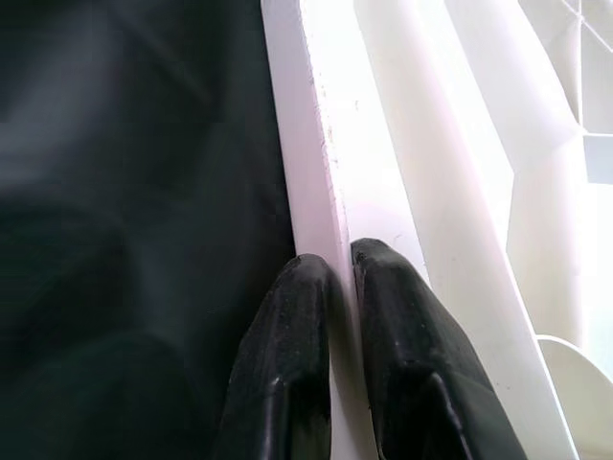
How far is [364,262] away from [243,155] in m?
0.073

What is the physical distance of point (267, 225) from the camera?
0.128 metres

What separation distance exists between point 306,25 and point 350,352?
93mm

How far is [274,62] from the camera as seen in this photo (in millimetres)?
144

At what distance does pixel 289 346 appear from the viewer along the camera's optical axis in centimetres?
6.3

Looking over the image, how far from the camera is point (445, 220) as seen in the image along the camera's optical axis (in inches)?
5.05

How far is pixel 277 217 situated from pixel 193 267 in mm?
32

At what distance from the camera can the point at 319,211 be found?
0.330 feet

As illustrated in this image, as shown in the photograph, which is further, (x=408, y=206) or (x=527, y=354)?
(x=408, y=206)

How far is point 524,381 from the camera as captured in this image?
9.3 cm

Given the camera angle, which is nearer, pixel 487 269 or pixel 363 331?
pixel 363 331

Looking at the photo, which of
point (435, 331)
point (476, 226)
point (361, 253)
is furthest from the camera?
point (476, 226)

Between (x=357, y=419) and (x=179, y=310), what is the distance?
0.056 metres

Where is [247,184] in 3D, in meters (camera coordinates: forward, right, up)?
(0.133, -0.020, 0.014)

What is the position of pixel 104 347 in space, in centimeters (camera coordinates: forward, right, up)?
(9.8, -5.1, -3.1)

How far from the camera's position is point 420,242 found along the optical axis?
5.15 inches

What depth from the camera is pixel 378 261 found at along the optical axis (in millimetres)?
80

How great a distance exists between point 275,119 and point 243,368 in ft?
0.347

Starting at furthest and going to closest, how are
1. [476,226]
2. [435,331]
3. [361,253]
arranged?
1. [476,226]
2. [361,253]
3. [435,331]

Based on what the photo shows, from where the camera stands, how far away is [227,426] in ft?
0.185

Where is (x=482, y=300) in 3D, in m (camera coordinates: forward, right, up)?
(0.107, 0.048, -0.021)

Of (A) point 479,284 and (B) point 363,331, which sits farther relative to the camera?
(A) point 479,284

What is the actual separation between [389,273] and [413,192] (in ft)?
0.238
